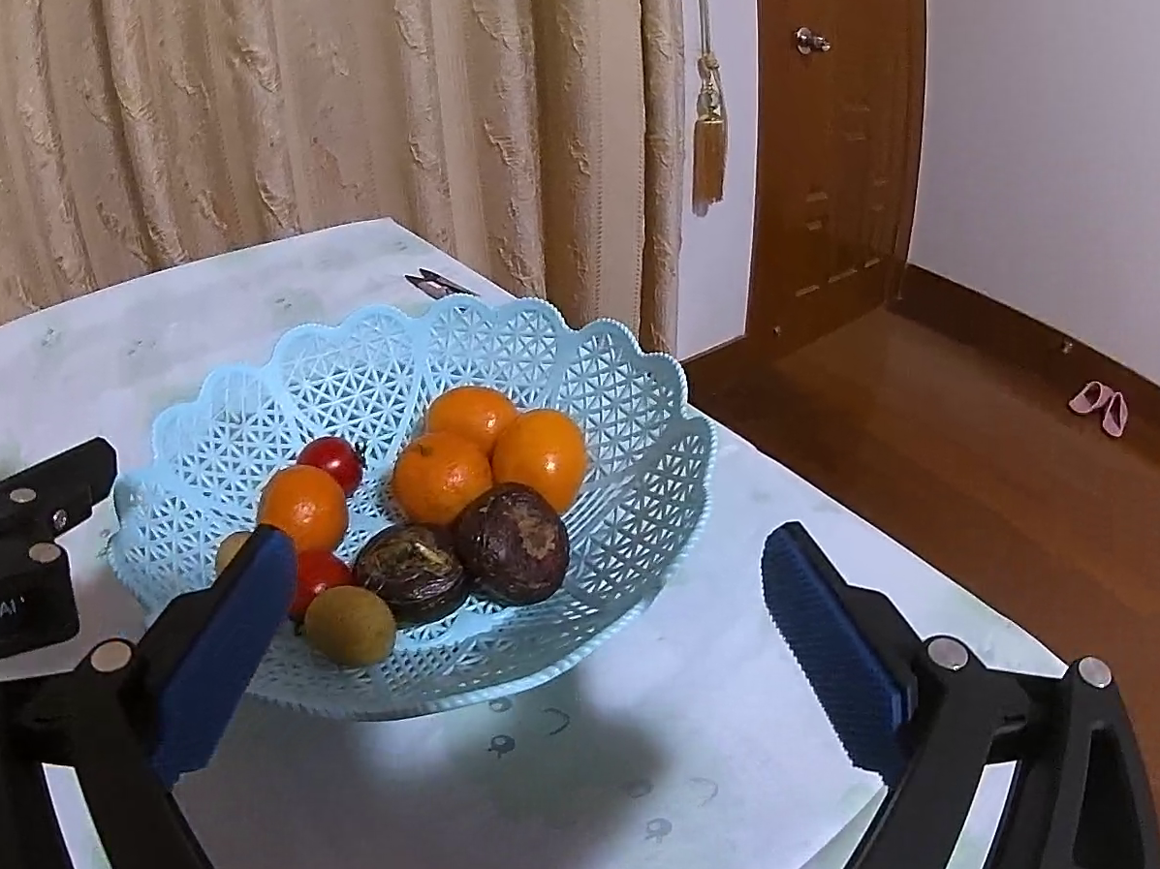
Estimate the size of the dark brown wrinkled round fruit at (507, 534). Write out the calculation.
Physical size ≈ 4.0 cm
Edges: (483, 496), (547, 598)
Size in the image = √((547 − 483)² + (598 − 496)²) = 120 px
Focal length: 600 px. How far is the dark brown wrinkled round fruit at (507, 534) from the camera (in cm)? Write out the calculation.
Depth = focal length × physical size / size in the image = 600 × 4.0 / 120 = 20.0 cm
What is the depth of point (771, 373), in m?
1.697
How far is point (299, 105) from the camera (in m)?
0.749
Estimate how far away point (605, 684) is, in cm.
16.7
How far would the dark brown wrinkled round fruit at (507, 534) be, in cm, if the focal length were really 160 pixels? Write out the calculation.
Depth = focal length × physical size / size in the image = 160 × 4.0 / 120 = 5.3 cm
